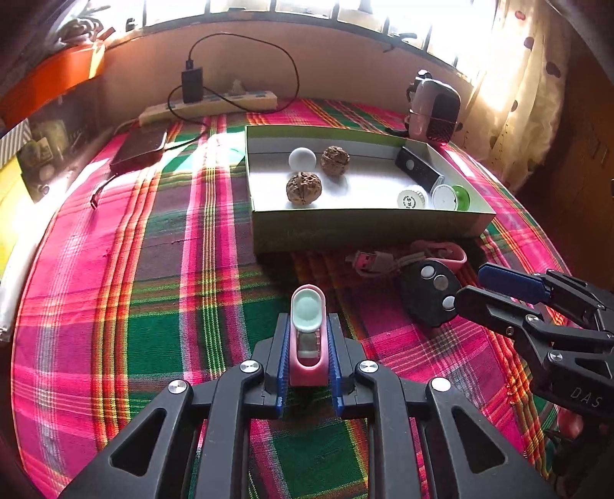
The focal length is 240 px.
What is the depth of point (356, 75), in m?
0.44
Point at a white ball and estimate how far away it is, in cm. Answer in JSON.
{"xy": [301, 160], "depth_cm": 20.9}
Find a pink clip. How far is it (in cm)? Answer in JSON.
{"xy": [307, 305], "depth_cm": 11.3}
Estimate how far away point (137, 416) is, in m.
0.05
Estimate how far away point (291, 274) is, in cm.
15.1
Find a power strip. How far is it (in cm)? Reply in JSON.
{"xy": [259, 101], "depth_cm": 34.4}
